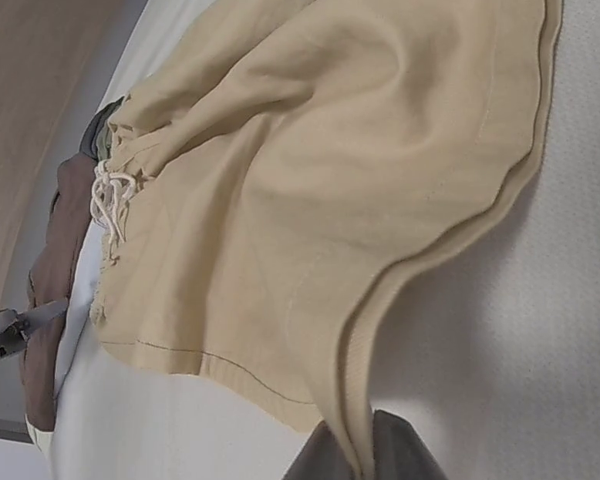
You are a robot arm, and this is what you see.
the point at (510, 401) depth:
10 cm
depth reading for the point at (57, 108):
97 cm
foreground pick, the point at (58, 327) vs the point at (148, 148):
the point at (148, 148)
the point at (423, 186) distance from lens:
12 cm
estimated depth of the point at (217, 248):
22 cm
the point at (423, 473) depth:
7 cm
